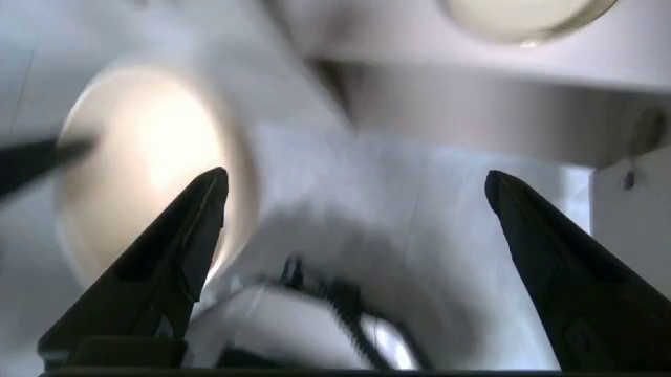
What's the depth of the dish at pixel [524, 16] in this frame? -> 31.4 cm.
Please tell me the depth of the spot at [241, 63] as seen from the camera. -> 36.8 cm.
I want the one farther from the camera, the spot at [174, 50] or the spot at [283, 235]. -> The spot at [283, 235].
distance from the dish at pixel [524, 16] to the spot at [424, 257]? -> 48.6 cm.
The spot at [241, 63] and the spot at [283, 235]: distance? -> 48.4 cm.
For this image, is the spot at [367, 56] less than 20 cm away from the camera? True or false? -> False.
What's the difference between how far the spot at [424, 257] is and how far the spot at [650, 186] is from the camera? -> 32.2 cm.
